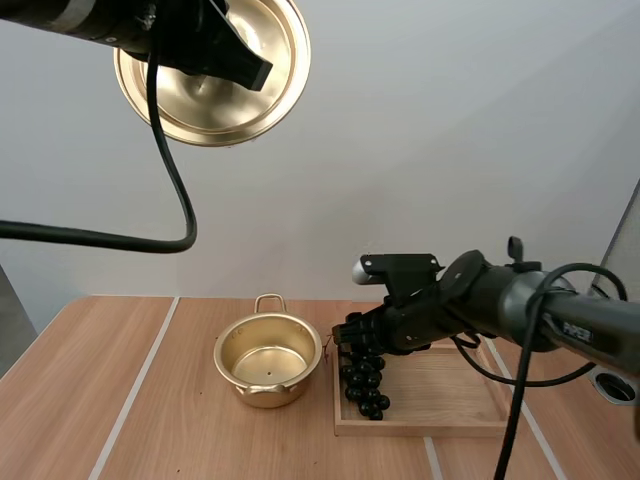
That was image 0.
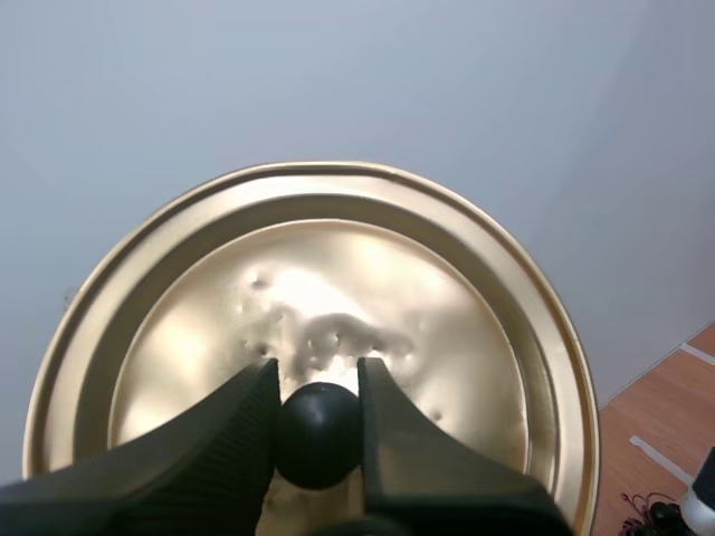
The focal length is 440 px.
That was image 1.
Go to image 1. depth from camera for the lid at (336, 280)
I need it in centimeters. It's 15.3 cm away.
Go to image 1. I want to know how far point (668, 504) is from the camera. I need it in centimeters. Close to 43.7 cm.
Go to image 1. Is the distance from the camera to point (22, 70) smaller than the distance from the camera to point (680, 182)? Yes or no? yes
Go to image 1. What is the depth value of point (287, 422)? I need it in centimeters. Depth: 11.6 cm.
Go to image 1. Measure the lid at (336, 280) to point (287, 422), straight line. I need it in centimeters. Around 5.3 cm.
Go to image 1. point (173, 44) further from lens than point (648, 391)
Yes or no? no
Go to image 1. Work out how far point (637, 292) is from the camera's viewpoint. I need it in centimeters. Depth: 55.4 cm.
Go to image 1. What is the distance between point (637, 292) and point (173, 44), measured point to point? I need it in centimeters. Estimated: 57.7 cm.
